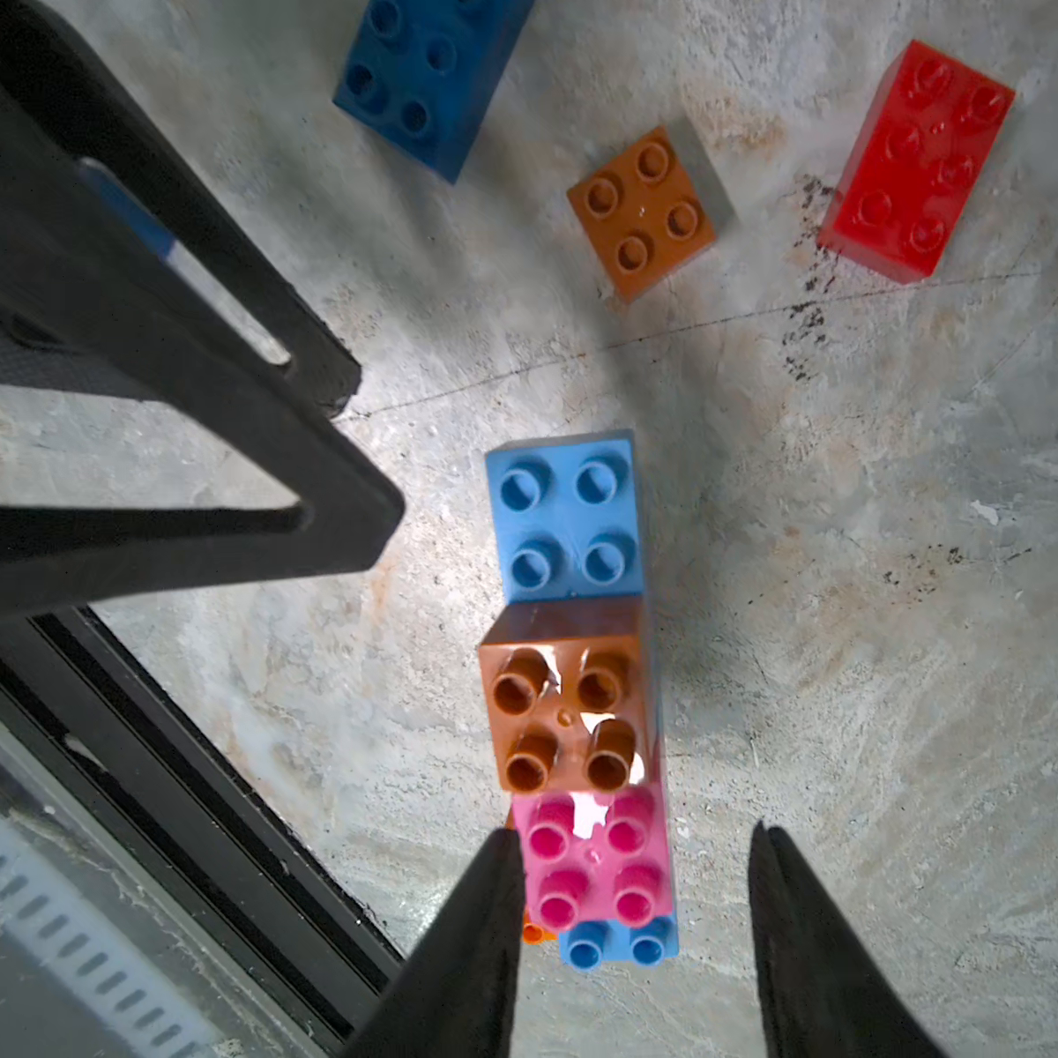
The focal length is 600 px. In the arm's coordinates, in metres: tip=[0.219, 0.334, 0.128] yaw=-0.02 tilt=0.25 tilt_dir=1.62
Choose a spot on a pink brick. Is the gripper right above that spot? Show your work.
Pink brick: pixel (590, 871)
Where the gripper would land: (624, 780)
Offset right in the image ≈ -0.008 m
Offset up in the image ≈ -0.023 m
Image right, in the arm's axes = (cos(yaw), sin(yaw)) = (cos(-0.02), sin(-0.02)) = (1.000, -0.020)
Image up, in the arm's axes = (-sin(yaw), cos(yaw)) = (0.020, 1.000)
Move = offset right × image right + offset up × image up = -0.008 × (1.000, -0.020) + (-0.023) × (0.020, 1.000) = (-0.008, -0.023) m
Target = tip + move = (0.219, 0.334) + (-0.008, -0.023) = (0.211, 0.311) m
Distance to move = √((-0.008)² + (-0.023)²) = 0.024 m
Lined up (within 0.02 m)? 0.024 ≥ 0.02, so no
